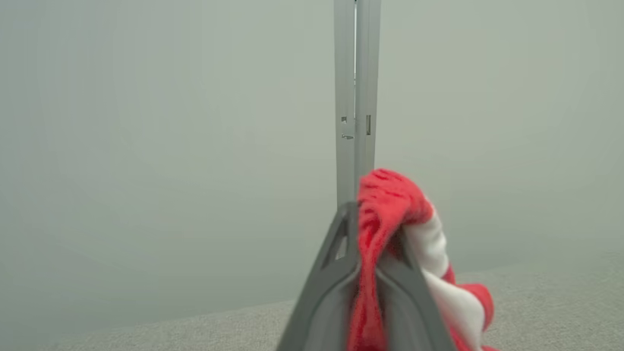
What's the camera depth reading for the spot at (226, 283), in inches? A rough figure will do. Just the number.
25
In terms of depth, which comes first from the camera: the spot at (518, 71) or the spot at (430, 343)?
spot at (430, 343)
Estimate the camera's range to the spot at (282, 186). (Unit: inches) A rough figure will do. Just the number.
23
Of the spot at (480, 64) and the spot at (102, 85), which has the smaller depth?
spot at (102, 85)
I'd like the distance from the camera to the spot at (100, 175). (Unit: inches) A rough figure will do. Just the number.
21
